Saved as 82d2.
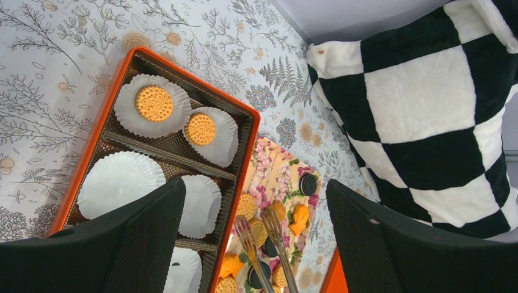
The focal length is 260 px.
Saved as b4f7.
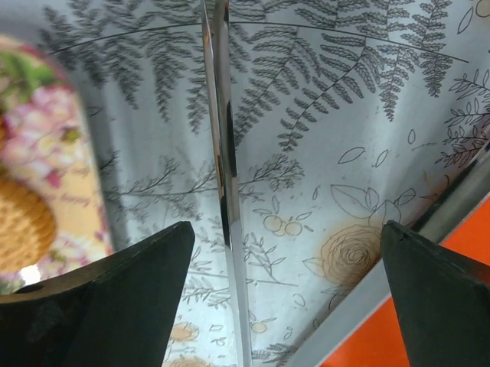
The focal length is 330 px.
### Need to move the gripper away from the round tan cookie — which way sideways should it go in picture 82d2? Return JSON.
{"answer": "right"}

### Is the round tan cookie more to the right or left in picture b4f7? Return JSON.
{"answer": "left"}

